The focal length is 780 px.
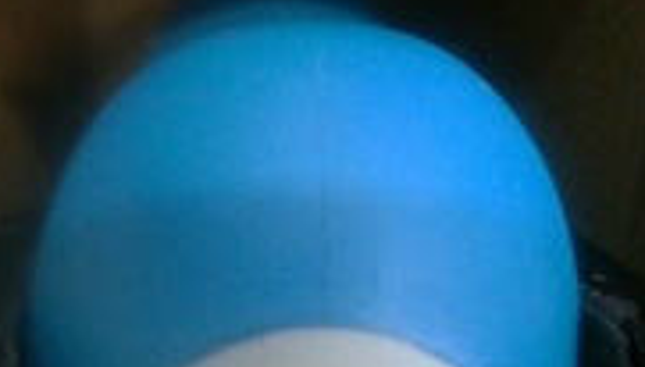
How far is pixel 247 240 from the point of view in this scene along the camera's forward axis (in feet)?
0.23

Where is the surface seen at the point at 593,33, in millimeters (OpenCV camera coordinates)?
(39, -22, 122)

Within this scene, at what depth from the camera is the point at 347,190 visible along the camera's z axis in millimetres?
70

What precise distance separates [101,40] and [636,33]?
0.500 ft

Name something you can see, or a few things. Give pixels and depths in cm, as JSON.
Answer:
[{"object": "bottle", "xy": [304, 247], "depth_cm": 6.8}]

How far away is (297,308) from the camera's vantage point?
67mm

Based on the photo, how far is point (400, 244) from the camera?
2.78 inches

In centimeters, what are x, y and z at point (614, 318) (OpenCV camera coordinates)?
(2.8, 1.4, 8.2)

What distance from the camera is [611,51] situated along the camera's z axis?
4.64 inches

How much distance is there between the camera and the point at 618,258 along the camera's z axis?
0.314 feet

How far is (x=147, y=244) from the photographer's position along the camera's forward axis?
0.07m

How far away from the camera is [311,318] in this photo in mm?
67
